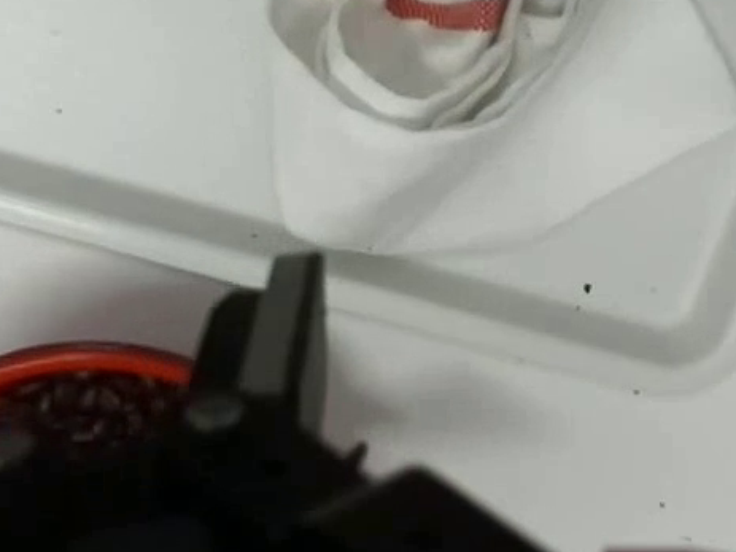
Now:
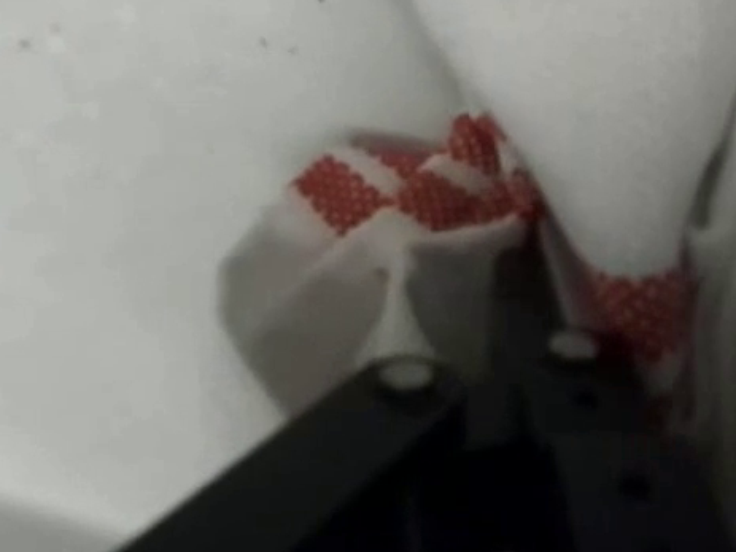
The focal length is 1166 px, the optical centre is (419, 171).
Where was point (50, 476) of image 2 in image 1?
[214, 185]
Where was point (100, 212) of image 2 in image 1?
[232, 38]
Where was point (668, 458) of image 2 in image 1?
on the gripper
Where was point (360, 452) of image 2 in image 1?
on the gripper
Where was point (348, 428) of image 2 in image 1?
on the gripper
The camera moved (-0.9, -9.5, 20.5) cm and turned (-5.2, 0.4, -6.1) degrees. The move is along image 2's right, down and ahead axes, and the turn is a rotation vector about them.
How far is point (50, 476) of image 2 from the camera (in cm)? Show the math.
In image 1: (214, 185)
Lens distortion: small
Corrected for the turn = (214, 185) rotated by (5.2, -0.4, 6.1) degrees = (210, 57)
Shift in y = 57 − 476 = -419 px
Pixels from centre = 57 − 171 = -114 px
Depth = (focal length × move down − pixels from centre × move ahead) / shift = (1166 × (-9.5) − (-114) × 20.5) / (-419) = (-11077 − (-2337)) / (-419) = -8740 / (-419) = 20.9 cm
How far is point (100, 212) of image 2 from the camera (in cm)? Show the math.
In image 1: (232, 38)
Lens distortion: small
Corrected for the turn = (232, 38) rotated by (5.2, -0.4, 6.1) degrees = (242, -91)
Shift in y = -91 − 212 = -303 px
Pixels from centre = -91 − 171 = -262 px
Depth = (focal length × move down − pixels from centre × move ahead) / shift = (1166 × (-9.5) − (-262) × 20.5) / (-303) = (-11077 − (-5371)) / (-303) = -5706 / (-303) = 18.8 cm
